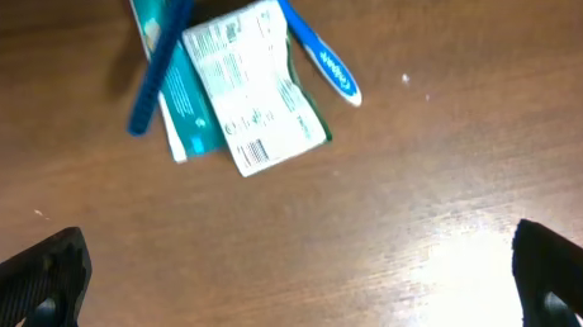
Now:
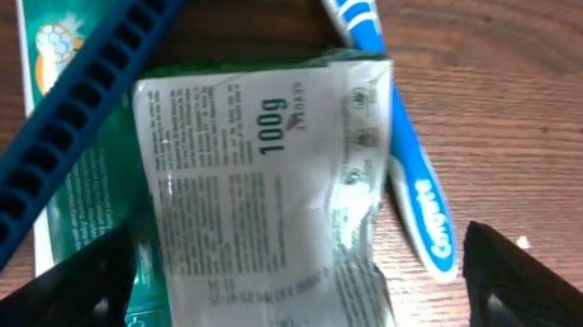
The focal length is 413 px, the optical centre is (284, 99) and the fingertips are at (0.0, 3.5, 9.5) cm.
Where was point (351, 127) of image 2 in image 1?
[262, 27]
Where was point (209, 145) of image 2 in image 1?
[212, 47]
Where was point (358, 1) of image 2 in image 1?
out of view
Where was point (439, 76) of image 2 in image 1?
[327, 4]
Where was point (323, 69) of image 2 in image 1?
[246, 8]
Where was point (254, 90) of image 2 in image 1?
[222, 23]
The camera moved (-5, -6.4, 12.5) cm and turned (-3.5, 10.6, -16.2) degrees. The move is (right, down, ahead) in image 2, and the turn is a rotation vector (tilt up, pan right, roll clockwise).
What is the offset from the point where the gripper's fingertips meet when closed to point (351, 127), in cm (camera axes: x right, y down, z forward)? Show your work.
Same point in image 1: (262, 27)
Lens distortion: small
Without the rotation = (262, 27) rotated by (3.5, -10.6, 16.2) degrees = (210, -15)
Disparity in y = -15 - 127 = -142 px
Pixels from centre = -15 - 99 = -114 px
Depth = (focal length * move down - pixels from centre * move ahead) / disparity = (413 * (-6.4) - (-114) * 12.5) / (-142) = (-2643.2 - (-1425)) / (-142) = -1218.2 / (-142) = 8.6 cm
Right of the camera = (x - centre x) * depth / focal length = (351 - 284) * 8.6 / 413 = 1.4 cm
Down from the camera = (y - centre y) * depth / focal length = (127 - 99) * 8.6 / 413 = 0.6 cm
Offset = (right, down, depth) - fingertips = (1.4, 0.6, 8.6) - (0.0, 3.5, 9.5) = (1.4, -2.9, -0.9) cm
Between the fingers? no
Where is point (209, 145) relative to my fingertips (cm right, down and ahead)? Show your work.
Same point in image 1: (212, 47)
Lens distortion: small
Without the rotation = (212, 47) rotated by (3.5, -10.6, 16.2) degrees = (152, -12)
Disparity in y = -12 - 145 = -157 px
Pixels from centre = -12 - 99 = -111 px
Depth = (focal length * move down - pixels from centre * move ahead) / disparity = (413 * (-6.4) - (-111) * 12.5) / (-157) = (-2643.2 - (-1387.5)) / (-157) = -1255.7 / (-157) = 8.0 cm
Right of the camera = (x - centre x) * depth / focal length = (209 - 284) * 8.0 / 413 = -1.5 cm
Down from the camera = (y - centre y) * depth / focal length = (145 - 99) * 8.0 / 413 = 0.9 cm
Offset = (right, down, depth) - fingertips = (-1.5, 0.9, 8.0) - (0.0, 3.5, 9.5) = (-1.5, -2.6, -1.5) cm
Between the fingers? no
